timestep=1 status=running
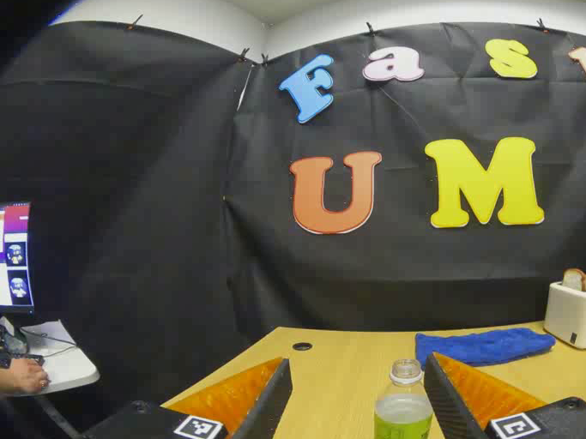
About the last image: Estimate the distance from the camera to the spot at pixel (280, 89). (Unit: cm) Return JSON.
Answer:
{"answer_cm": 96.5}
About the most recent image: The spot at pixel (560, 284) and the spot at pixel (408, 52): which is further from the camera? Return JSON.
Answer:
{"answer": "spot at pixel (408, 52)"}
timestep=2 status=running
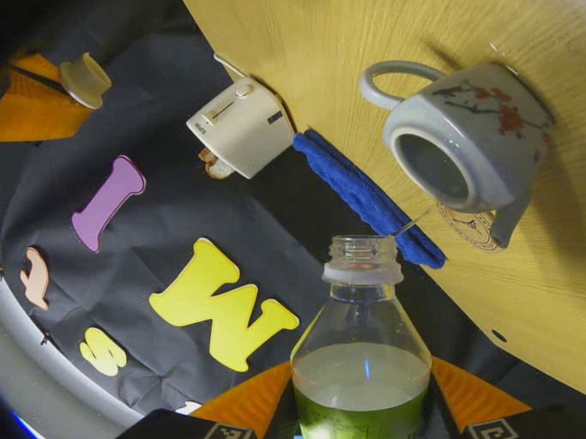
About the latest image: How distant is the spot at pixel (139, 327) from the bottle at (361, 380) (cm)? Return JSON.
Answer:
{"answer_cm": 81.2}
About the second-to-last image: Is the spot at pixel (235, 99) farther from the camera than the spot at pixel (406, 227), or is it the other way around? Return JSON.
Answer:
{"answer": "spot at pixel (235, 99)"}
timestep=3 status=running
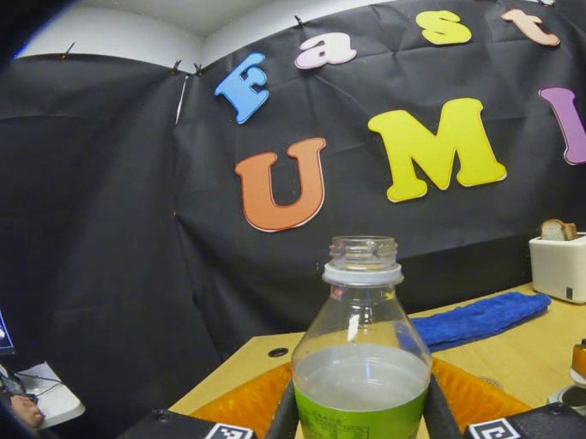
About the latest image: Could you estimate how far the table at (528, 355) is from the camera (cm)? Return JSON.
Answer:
{"answer_cm": 23.3}
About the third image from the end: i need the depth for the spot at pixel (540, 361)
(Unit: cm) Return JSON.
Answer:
{"answer_cm": 30.0}
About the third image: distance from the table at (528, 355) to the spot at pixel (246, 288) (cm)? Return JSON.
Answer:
{"answer_cm": 71.3}
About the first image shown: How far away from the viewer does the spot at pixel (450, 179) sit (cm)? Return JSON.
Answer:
{"answer_cm": 62.9}
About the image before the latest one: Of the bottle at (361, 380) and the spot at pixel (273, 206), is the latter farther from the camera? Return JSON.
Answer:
{"answer": true}
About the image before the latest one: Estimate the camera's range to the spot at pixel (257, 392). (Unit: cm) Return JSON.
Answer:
{"answer_cm": 9.9}
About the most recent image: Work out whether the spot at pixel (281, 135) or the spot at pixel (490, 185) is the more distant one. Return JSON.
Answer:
{"answer": "spot at pixel (281, 135)"}
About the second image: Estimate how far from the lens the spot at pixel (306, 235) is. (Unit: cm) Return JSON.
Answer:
{"answer_cm": 60.6}
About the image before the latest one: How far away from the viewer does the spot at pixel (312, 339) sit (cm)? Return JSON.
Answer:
{"answer_cm": 10.4}
